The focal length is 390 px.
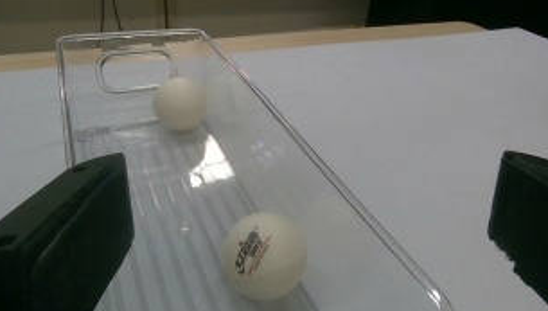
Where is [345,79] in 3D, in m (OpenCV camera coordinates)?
(0.075, -0.079, 0.407)

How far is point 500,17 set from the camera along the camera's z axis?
1085 mm

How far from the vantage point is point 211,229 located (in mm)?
226

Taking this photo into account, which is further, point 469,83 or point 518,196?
point 469,83

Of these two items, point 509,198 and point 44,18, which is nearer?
point 509,198

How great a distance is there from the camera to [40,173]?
0.817ft

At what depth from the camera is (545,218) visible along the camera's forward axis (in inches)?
2.65

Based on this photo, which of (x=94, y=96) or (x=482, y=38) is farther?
(x=482, y=38)

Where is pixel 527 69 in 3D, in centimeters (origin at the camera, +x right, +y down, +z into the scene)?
(32.3, -11.0, 49.3)

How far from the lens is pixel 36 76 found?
0.347m

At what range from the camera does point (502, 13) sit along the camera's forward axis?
1.079 meters

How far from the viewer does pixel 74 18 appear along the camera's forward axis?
129.5cm

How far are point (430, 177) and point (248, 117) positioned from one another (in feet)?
0.480

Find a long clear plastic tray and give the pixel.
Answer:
(392, 274)

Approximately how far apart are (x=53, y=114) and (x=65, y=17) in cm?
119.0

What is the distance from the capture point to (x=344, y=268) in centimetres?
17.5

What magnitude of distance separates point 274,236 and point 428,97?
0.940 feet

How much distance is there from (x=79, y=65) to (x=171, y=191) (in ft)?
0.358
